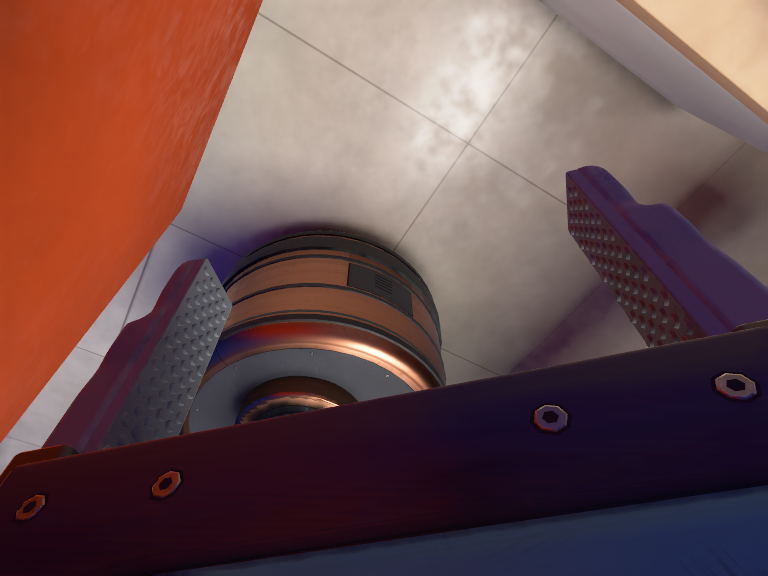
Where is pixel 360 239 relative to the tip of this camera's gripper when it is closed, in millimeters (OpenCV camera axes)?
(-57, -103, 1016)

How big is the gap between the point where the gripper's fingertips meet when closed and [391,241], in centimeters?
111.5

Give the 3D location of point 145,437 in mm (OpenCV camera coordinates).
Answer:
(-53, 33, 108)

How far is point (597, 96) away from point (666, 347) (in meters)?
1.17

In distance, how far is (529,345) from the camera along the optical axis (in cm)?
146.8

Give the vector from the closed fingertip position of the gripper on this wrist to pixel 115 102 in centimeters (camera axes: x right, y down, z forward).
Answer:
(-20.0, -12.4, 21.0)

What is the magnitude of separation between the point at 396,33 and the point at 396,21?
2.2 cm

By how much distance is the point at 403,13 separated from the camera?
0.97 meters

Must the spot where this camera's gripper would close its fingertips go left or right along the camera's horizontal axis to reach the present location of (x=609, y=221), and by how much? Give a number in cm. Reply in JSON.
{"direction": "right", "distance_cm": 5.2}

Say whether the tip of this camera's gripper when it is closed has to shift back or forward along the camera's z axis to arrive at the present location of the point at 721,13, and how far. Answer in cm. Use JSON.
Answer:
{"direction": "forward", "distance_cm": 17.0}

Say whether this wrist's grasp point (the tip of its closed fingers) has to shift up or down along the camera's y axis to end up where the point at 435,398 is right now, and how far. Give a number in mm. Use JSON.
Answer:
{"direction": "down", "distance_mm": 29}

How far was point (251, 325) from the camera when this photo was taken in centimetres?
89.5

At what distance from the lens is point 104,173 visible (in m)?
0.41

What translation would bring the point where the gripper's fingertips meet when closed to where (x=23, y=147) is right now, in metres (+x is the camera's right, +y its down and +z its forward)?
(-0.197, -0.063, 0.113)

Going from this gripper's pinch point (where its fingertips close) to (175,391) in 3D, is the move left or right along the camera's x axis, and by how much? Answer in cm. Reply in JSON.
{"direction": "left", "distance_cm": 5.2}

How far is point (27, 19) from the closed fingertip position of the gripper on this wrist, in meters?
0.20

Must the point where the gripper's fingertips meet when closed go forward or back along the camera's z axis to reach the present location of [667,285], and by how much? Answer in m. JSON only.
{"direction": "back", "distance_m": 0.062}

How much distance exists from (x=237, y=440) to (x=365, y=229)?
3.892ft

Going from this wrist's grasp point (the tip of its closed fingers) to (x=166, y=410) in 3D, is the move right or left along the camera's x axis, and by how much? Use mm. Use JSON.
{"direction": "left", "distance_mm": 53}

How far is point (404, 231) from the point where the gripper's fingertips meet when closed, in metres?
1.10
